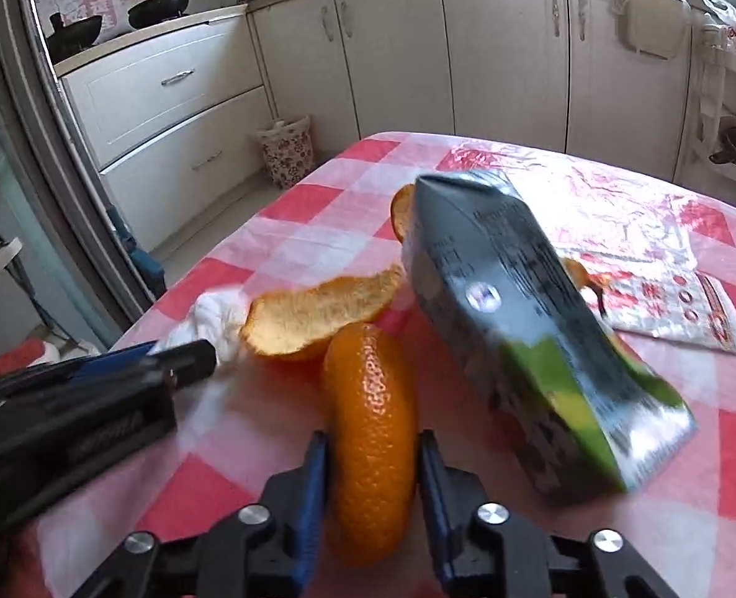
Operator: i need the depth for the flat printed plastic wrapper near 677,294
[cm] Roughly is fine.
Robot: 17
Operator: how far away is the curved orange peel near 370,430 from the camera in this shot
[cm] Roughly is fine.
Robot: 10
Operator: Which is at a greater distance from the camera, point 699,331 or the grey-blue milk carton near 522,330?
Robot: point 699,331
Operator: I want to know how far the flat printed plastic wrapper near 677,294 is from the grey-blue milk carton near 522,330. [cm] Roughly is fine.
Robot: 15
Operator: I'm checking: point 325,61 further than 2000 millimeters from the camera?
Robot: Nope.
